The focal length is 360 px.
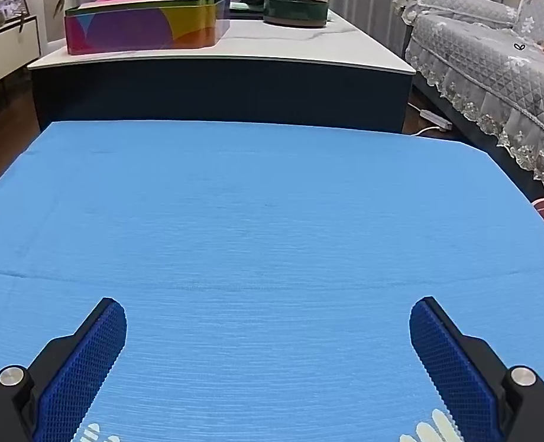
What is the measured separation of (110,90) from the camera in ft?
1.55

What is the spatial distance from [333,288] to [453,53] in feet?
4.35

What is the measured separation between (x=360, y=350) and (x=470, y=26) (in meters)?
1.68

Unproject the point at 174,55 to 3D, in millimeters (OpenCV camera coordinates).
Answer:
(-134, -226, 450)

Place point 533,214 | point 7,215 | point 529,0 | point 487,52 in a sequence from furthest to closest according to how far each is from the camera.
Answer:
point 529,0, point 487,52, point 533,214, point 7,215

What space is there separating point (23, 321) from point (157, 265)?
0.12 m

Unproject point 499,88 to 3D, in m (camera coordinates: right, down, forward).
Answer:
(0.717, -0.403, 0.926)

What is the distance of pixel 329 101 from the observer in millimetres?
490

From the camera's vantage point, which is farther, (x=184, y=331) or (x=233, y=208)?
(x=233, y=208)

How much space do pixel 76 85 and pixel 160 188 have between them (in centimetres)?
26.2

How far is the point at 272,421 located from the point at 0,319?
0.22 metres

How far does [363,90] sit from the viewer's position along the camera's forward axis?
0.48 meters

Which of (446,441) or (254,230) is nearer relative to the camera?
(446,441)

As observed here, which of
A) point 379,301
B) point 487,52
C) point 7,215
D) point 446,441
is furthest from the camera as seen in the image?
point 487,52

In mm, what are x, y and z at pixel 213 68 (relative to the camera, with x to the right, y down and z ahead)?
(-80, -206, 460)

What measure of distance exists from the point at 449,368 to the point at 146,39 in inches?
21.22

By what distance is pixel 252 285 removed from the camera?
28.1cm

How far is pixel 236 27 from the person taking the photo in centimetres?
64.8

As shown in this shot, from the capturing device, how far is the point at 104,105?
0.49 metres

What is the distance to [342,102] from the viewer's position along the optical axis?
0.49 metres

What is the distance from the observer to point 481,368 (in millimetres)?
70

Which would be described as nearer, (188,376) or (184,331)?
(188,376)

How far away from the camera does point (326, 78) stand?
469 mm
